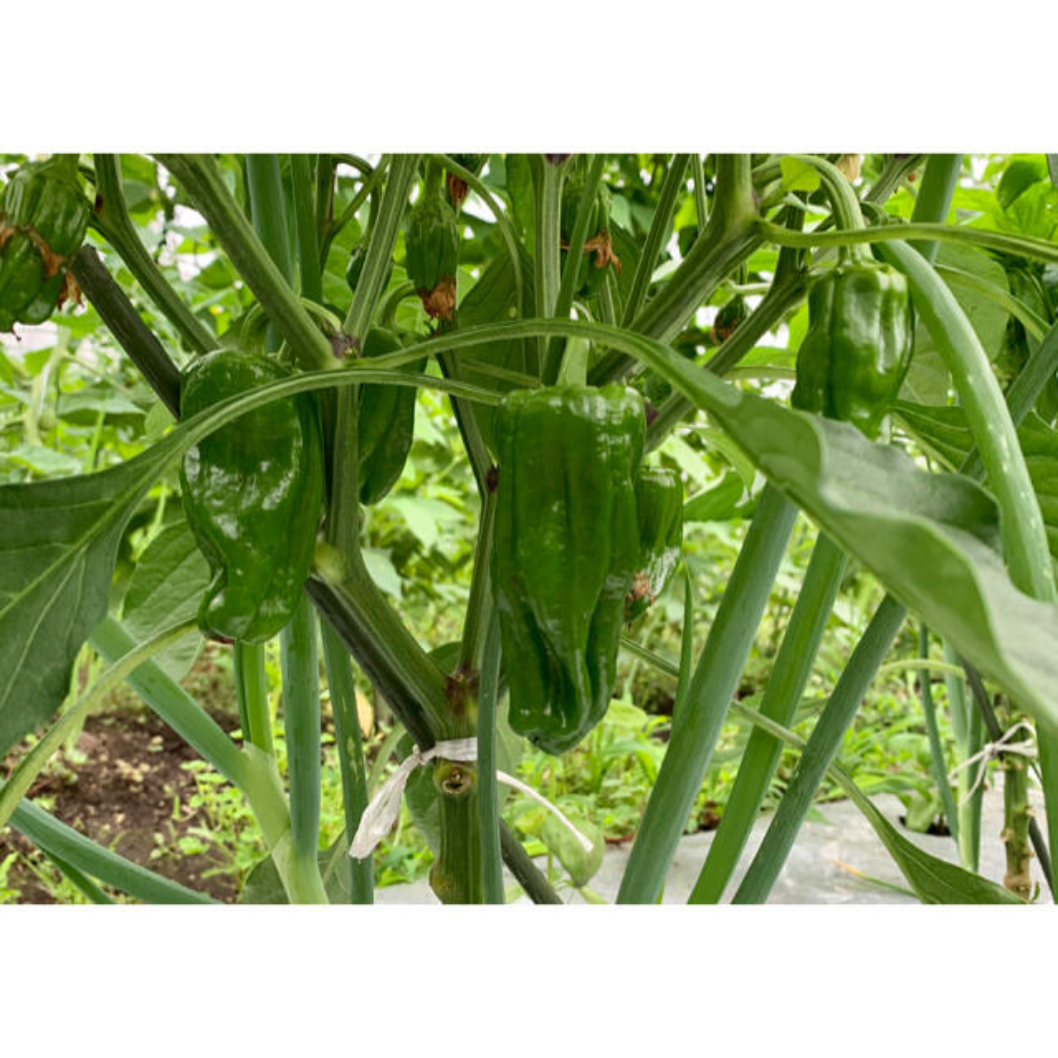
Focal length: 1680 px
width of the hanging green pepper seen at x=564, y=551 (cm): 3.6
the hanging green pepper seen at x=564, y=551 long side (cm): 9.3
the thick green stem seen at x=710, y=700 width (cm): 1.1
real distance the thick green stem seen at x=710, y=700 to the hanging green pepper seen at x=564, y=551 (cm): 7.6
depth order the plant tie string seen at x=399, y=782 vs the hanging green pepper seen at x=564, y=551 - farther: plant tie string
estimated depth of the thick green stem seen at x=710, y=700 (cm): 47.3
